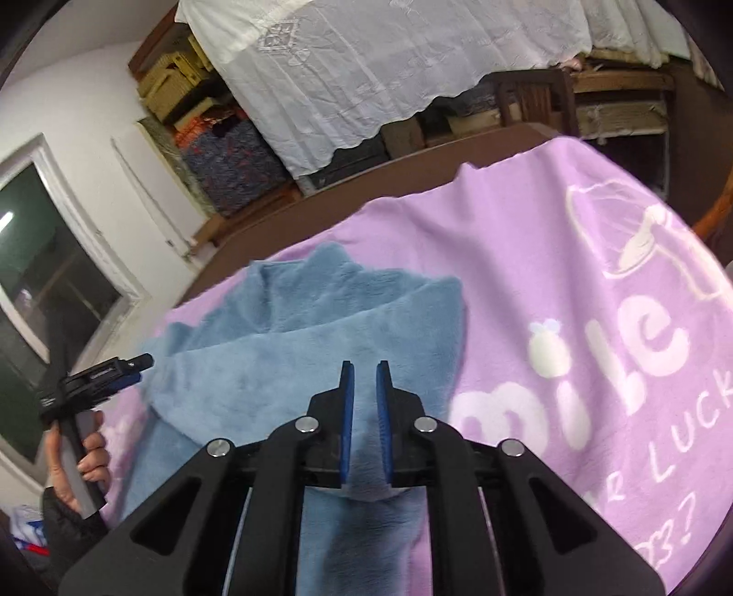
Q1. How far off is the blue garment near (320, 348) from whoever took this picture in mm?
A1. 201

Q2. Of the blanket near (550, 274) and point (194, 297), which has the smaller depth?
A2. blanket near (550, 274)

Q3. Which is nearer to the camera, would you say: point (221, 393) or point (220, 173)?
A3. point (221, 393)

Q4. Along the viewing direction, how far away is point (303, 132) in mm?
A4. 957

Q5. How far is the blue garment near (320, 348) to the blanket near (550, 274) in mm?
A5. 182

Q6. how far is point (375, 277) from point (220, 173) in real life
Use mm.
A6. 1488

Q7. Tell me which of point (549, 270) and point (375, 277) is more distant from the lens.
A7. point (375, 277)

Q8. What depth would a depth sensor at the camera report for point (287, 70) in mm?
A8. 763

